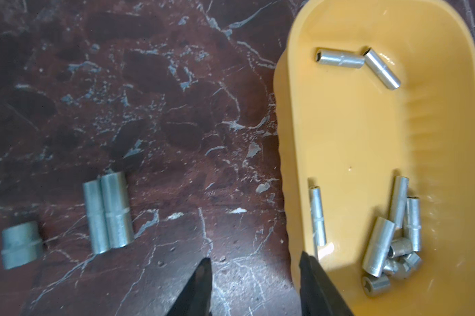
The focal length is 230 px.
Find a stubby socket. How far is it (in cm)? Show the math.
Location: (22, 244)
Edges: (15, 225), (25, 263)
Apparent size = √((25 − 15)² + (263 − 225)²) = 39 px
True size ≈ 2.3 cm
Distance from the camera = focal length × true size / apparent size = 230 × 2.3 / 39 = 13.6 cm
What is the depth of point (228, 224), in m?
0.190
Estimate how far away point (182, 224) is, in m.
0.180
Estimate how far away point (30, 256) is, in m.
0.142
